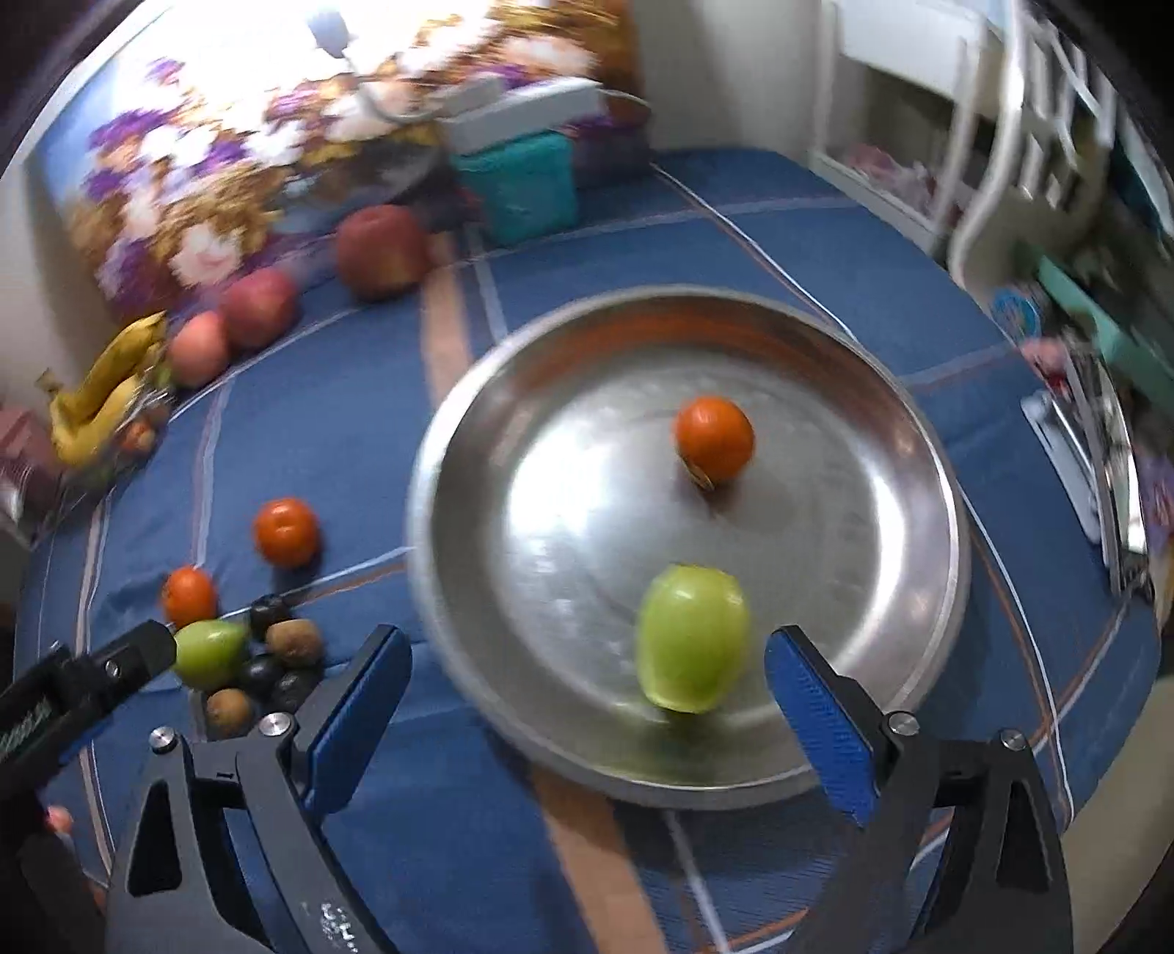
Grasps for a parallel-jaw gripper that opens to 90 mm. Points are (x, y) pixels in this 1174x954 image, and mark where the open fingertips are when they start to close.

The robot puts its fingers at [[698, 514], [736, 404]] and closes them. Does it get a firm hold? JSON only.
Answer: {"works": true}

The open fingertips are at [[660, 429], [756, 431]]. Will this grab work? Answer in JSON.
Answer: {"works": true}

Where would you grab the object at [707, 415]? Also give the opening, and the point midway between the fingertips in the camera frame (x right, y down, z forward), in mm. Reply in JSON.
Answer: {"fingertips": [[649, 437], [771, 467]], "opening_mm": 58, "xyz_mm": [57, -24, 198]}

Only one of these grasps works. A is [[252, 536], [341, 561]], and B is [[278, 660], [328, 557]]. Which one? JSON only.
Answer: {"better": "A", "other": "misses"}

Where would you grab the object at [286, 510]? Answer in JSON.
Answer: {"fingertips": [[269, 588], [322, 493]]}

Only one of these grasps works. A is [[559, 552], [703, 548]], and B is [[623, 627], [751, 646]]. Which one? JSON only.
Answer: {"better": "B", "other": "slips"}

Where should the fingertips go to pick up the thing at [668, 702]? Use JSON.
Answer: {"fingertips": [[608, 644], [759, 638]]}

